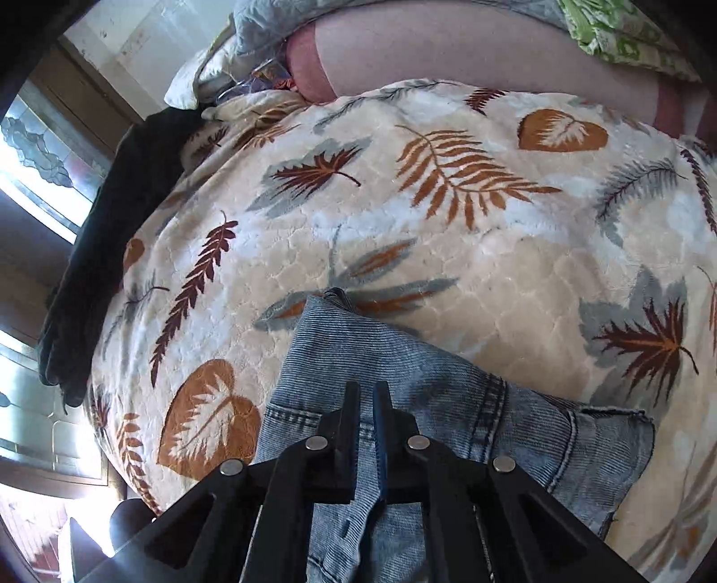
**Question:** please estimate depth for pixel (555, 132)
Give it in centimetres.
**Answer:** 21.3 centimetres.

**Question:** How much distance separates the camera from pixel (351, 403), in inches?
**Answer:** 3.9 inches.

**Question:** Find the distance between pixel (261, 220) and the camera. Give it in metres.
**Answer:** 0.281 metres.

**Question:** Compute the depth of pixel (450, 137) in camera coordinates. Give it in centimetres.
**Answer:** 24.2 centimetres.

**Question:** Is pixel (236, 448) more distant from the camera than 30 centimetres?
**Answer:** No.

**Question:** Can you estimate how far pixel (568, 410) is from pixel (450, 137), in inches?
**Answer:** 10.9 inches.

